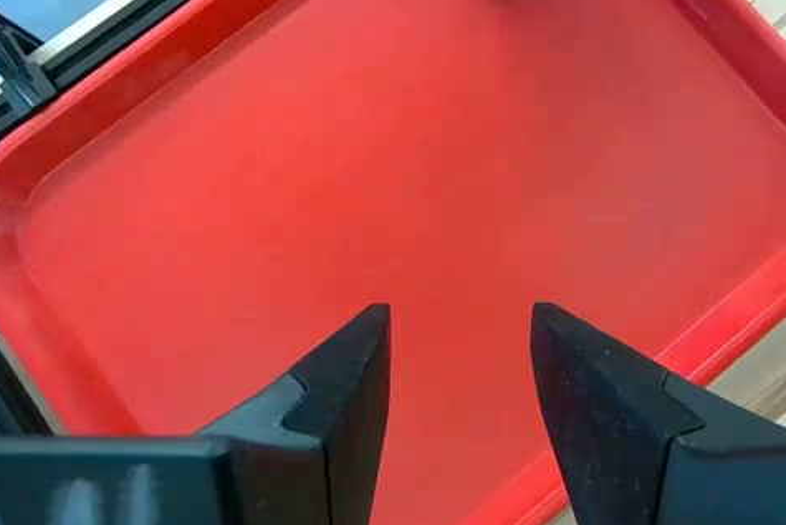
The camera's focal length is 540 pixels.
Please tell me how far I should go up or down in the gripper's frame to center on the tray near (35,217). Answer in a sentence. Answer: The gripper's vertical error to the tray near (35,217), expressed in its own frame, is 4 cm down.
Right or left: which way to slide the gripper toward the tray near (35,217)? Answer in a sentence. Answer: For alignment with the tray near (35,217), the direction of travel is left.
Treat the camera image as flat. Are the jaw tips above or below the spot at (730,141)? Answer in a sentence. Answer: The jaw tips appear below the spot at (730,141) in the camera image.
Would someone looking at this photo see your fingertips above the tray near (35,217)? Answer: No.
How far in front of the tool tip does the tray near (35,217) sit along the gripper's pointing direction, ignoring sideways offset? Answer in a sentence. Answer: In the pointing direction, the distance still to close between the jaws and the tray near (35,217) is 21 cm.
